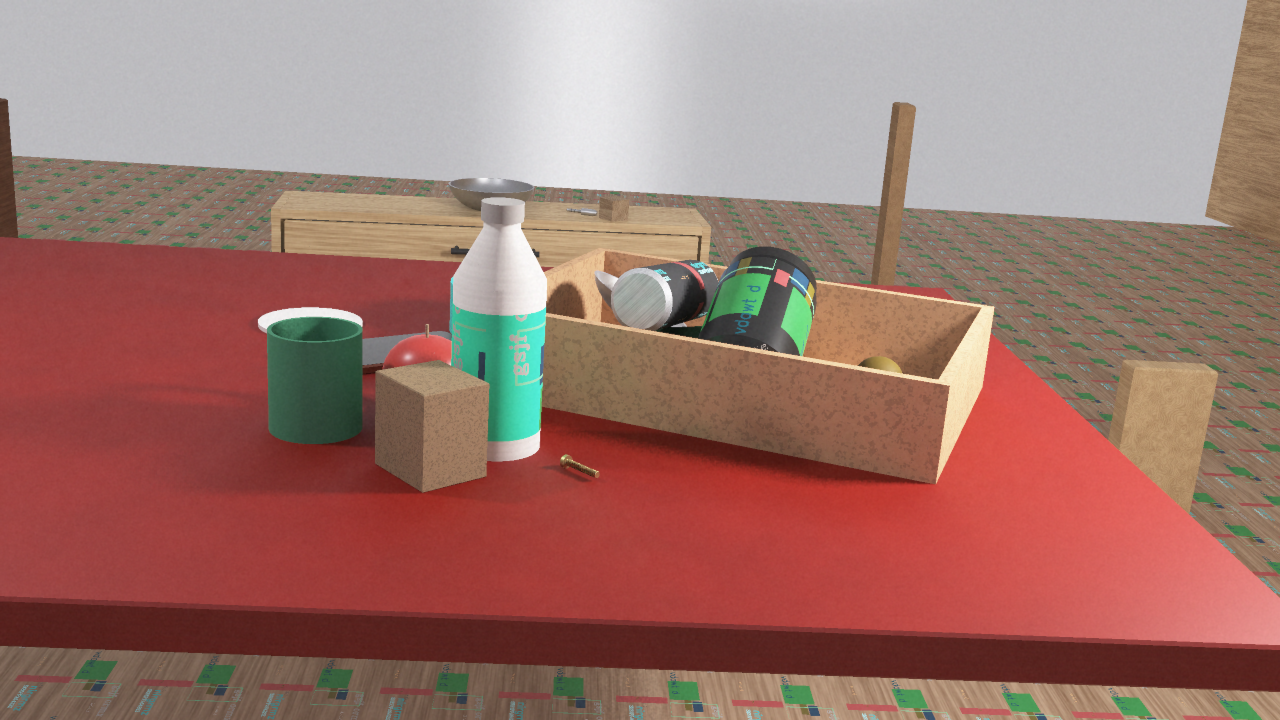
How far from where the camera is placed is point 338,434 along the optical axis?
0.933m

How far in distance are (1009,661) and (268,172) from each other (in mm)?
5157

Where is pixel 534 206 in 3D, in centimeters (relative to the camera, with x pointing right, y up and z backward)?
(-20.4, 29.7, -250.5)

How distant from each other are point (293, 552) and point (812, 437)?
39.0 centimetres

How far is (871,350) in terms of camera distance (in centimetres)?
118.5

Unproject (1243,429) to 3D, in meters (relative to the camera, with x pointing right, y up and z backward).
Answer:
(1.414, -0.163, -3.033)

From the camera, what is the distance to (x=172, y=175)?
17.243 ft

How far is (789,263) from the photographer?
3.462 feet

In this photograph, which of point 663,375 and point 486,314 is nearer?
point 486,314

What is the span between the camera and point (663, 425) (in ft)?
3.284

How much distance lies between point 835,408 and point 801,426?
0.099 ft

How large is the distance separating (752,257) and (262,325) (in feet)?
1.512

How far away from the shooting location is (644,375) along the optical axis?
0.996 m

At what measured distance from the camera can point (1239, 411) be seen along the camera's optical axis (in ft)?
10.382

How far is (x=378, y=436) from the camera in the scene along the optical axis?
88.9 cm

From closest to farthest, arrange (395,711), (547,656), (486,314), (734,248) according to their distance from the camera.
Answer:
(547,656)
(486,314)
(395,711)
(734,248)

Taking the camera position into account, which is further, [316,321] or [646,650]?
[316,321]
